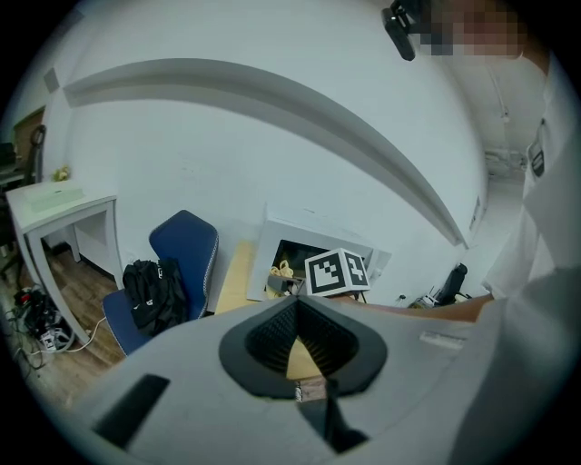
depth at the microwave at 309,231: 0.31 m
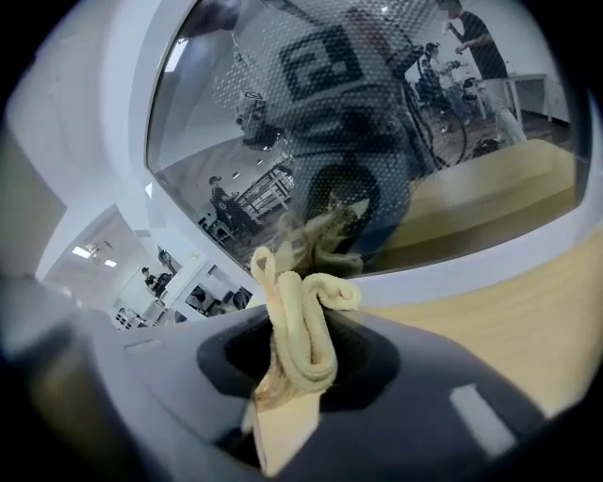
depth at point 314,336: 0.08 m
